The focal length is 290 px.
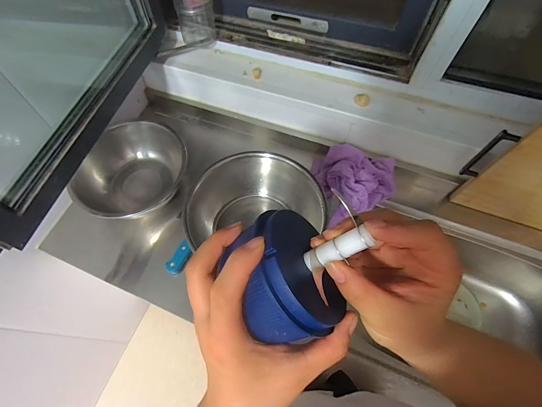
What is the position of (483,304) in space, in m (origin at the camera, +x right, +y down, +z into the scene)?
(0.510, 0.247, 0.747)

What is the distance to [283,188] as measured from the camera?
0.665m

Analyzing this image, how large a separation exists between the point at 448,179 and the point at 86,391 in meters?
1.657

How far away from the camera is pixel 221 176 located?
58.5 centimetres

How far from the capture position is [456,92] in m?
0.628

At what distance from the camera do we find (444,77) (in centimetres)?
60.8

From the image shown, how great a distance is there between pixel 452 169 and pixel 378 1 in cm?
37.9

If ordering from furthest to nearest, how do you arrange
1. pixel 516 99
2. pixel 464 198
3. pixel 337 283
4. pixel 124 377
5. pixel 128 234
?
1. pixel 124 377
2. pixel 128 234
3. pixel 464 198
4. pixel 516 99
5. pixel 337 283

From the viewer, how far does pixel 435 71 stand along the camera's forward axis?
23.40 inches

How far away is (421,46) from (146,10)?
0.569 metres

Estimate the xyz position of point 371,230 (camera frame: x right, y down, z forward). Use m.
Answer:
(0.057, 0.016, 0.173)

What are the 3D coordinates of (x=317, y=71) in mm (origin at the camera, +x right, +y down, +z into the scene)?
(102, -301, 683)

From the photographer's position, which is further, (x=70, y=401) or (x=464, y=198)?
(x=70, y=401)

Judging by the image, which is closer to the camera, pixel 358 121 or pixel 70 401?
pixel 358 121

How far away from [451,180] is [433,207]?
0.095 m

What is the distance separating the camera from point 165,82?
0.759 metres

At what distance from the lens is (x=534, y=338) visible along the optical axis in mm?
713

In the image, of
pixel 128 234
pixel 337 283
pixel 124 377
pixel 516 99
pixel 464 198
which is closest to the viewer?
pixel 337 283

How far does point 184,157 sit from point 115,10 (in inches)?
14.73

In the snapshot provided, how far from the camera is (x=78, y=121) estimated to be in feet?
1.625

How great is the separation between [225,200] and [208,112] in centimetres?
31.2

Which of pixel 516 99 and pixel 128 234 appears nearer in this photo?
pixel 516 99

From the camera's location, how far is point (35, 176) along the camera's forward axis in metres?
0.434
